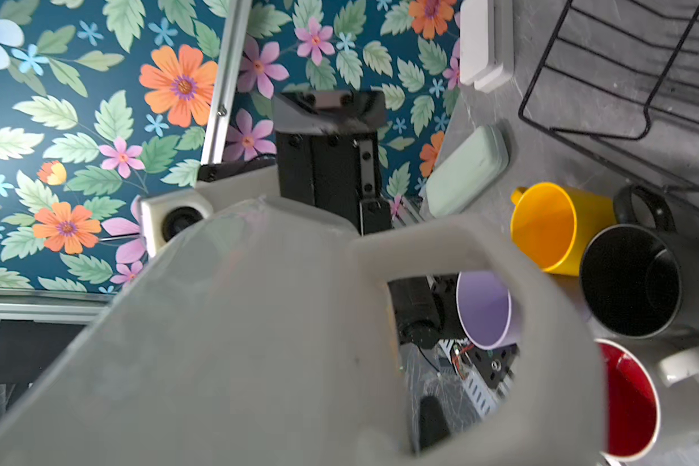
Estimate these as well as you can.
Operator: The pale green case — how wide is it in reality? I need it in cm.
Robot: 7.8
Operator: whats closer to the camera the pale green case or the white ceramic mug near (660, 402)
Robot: white ceramic mug
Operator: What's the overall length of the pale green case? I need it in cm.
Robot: 16.5
